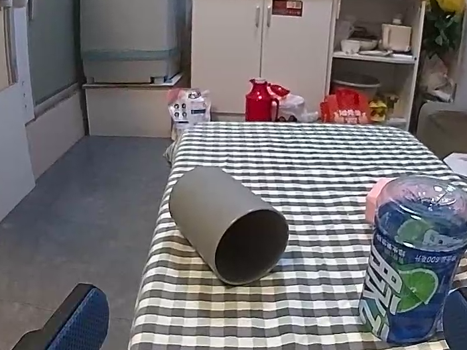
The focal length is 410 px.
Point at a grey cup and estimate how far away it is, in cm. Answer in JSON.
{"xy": [228, 217], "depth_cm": 30.8}
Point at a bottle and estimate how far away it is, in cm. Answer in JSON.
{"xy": [427, 220], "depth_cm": 24.2}
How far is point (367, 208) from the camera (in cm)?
41.1
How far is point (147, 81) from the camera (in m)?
1.95
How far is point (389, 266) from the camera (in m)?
0.26
